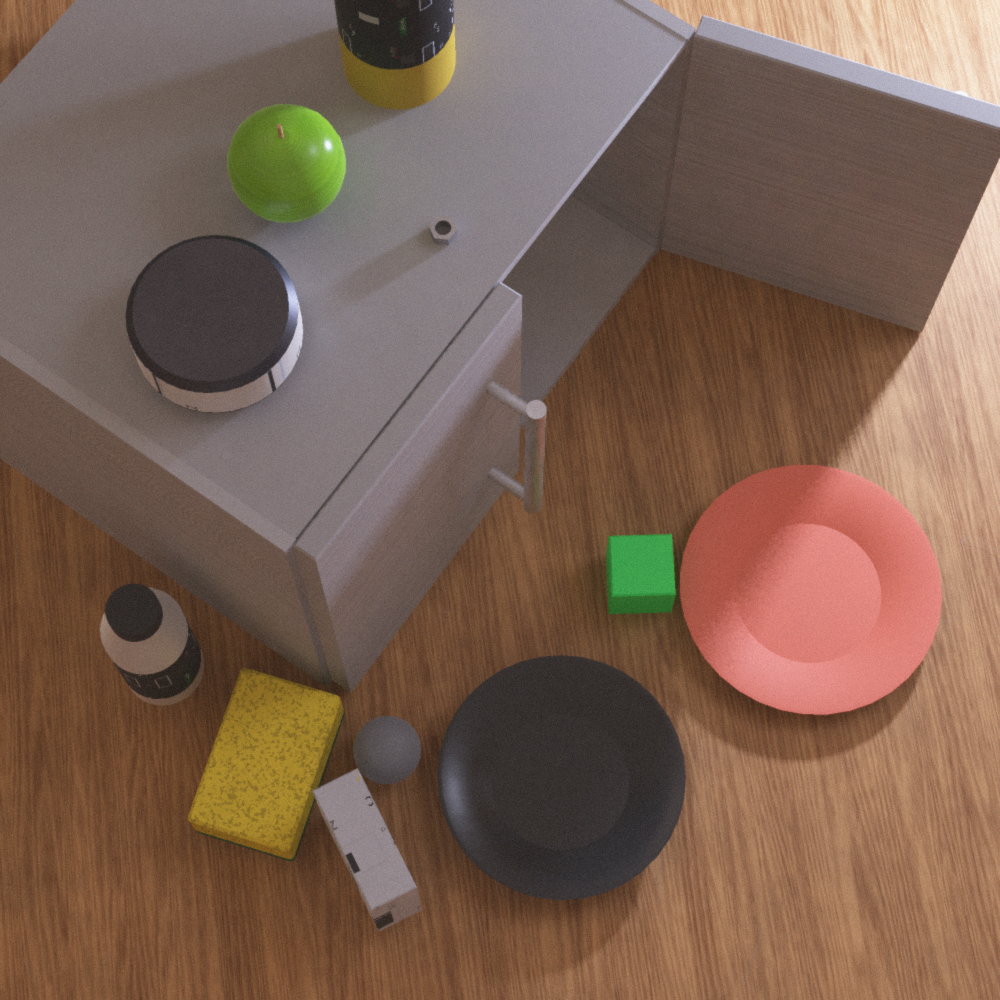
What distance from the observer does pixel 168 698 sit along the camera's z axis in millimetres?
1271

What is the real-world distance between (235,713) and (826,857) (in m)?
0.355

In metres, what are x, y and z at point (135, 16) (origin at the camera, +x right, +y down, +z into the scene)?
(-0.195, -0.259, 1.147)

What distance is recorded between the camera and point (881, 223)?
49.42 inches

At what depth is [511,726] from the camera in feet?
4.176

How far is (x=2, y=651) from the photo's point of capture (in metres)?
1.295

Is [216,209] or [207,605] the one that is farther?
[207,605]

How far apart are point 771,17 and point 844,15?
0.049 meters

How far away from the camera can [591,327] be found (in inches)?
53.46

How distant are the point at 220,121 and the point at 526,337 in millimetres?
298

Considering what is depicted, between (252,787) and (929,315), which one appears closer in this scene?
(252,787)

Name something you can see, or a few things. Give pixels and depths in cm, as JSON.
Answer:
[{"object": "nut", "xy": [443, 223], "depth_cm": 110.1}, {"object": "plate", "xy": [810, 589], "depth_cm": 130.3}]

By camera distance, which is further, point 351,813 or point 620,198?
point 620,198

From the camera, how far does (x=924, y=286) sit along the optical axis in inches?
51.43

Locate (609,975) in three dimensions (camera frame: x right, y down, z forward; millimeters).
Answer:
(63, 273, 1229)

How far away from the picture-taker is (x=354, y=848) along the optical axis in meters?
1.175

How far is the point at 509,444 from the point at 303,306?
0.216 metres

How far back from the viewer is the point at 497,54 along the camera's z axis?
113.9 cm
